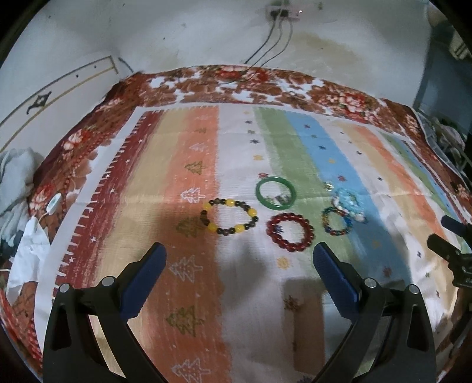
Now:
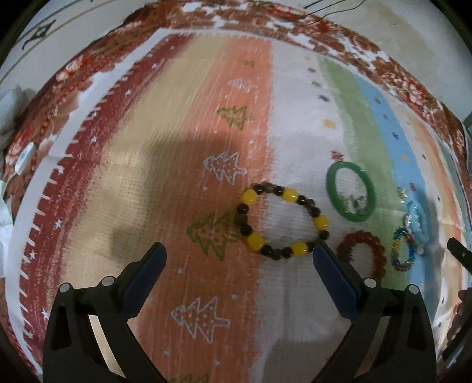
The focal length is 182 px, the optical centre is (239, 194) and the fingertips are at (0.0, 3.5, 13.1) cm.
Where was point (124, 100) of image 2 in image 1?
[126, 166]
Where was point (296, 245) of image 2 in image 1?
[237, 226]
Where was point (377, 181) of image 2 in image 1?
[300, 183]
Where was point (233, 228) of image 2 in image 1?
[199, 223]
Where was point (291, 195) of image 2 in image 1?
[230, 202]
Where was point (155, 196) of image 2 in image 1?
[156, 215]
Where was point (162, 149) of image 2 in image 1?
[157, 191]
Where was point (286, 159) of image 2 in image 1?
[227, 184]
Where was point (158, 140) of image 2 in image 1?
[153, 187]
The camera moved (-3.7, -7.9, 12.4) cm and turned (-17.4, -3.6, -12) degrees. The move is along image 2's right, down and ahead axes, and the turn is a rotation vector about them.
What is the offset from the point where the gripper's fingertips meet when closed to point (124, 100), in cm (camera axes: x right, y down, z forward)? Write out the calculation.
Same point in image 1: (126, 166)
Lens distortion: too large to triangulate
Estimated depth ≈ 19.6 cm
Right of the camera ≈ -16.4 cm
Down from the camera ≈ -13.6 cm
From the fingertips = (right, down, depth) − fingertips = (-16.4, -13.6, 19.6) − (0.0, 3.5, 13.1) = (-16.4, -17.1, 6.5) cm
Would closing now pinch that exact spot? no
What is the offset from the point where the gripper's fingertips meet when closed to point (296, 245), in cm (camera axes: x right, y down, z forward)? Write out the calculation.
Same point in image 1: (237, 226)
Lens distortion: small
Without the rotation = (237, 226) rotated by (17.4, 3.6, 12) degrees = (248, 171)
Shift in y = 171 − 245 = -74 px
Pixels from centre = 171 − 194 = -23 px
Depth = (focal length × move down − pixels from centre × move ahead) / shift = (182 × (-7.9) − (-23) × 12.4) / (-74) = (-1437.8 − (-285.2)) / (-74) = -1152.6 / (-74) = 15.6 cm
Right of the camera ≈ 5.3 cm
Down from the camera ≈ 4.7 cm
From the fingertips = (right, down, depth) − fingertips = (5.3, 4.7, 15.6) − (0.0, 3.5, 13.1) = (5.3, 1.2, 2.5) cm
Would closing now pinch that exact spot? no
